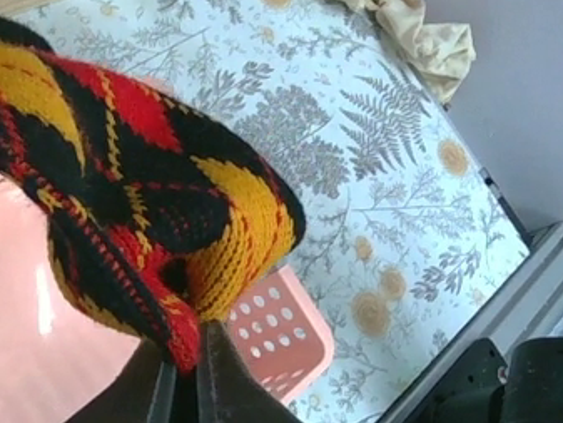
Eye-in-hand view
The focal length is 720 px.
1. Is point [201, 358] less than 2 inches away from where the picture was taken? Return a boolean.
false
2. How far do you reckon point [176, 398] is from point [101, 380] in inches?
14.2
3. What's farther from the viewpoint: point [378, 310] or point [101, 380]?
point [378, 310]
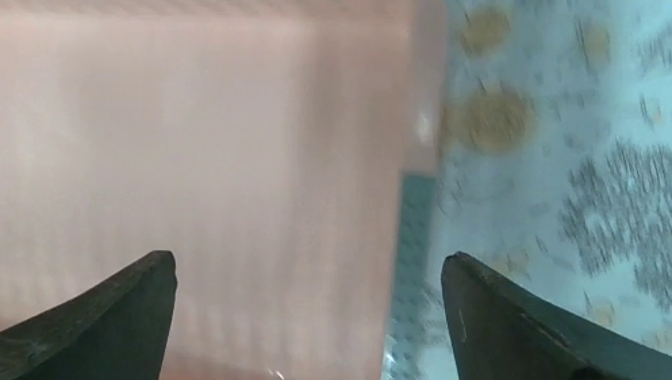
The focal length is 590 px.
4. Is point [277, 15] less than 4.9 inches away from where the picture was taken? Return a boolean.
false
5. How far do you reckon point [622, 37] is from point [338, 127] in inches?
4.9
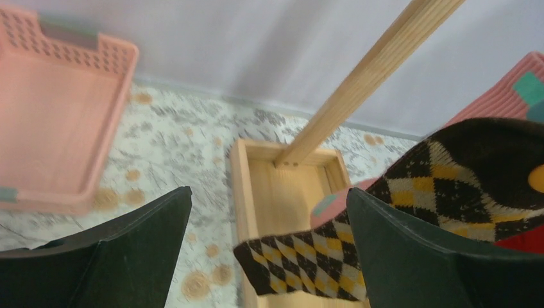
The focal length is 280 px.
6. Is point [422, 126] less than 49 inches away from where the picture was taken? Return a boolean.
true
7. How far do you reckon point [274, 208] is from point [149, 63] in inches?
14.0
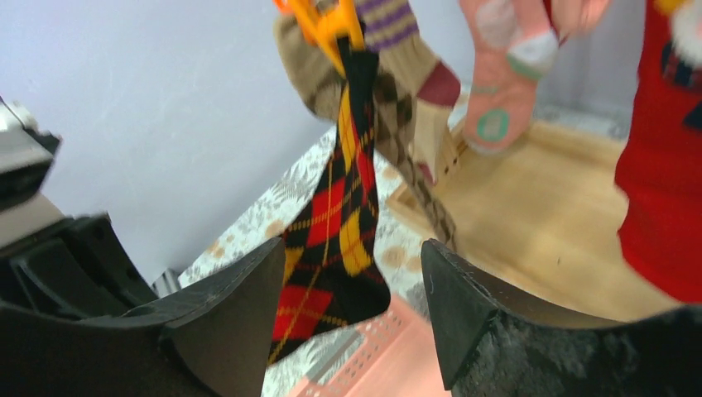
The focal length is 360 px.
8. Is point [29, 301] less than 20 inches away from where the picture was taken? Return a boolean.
true
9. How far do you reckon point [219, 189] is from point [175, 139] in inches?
5.8
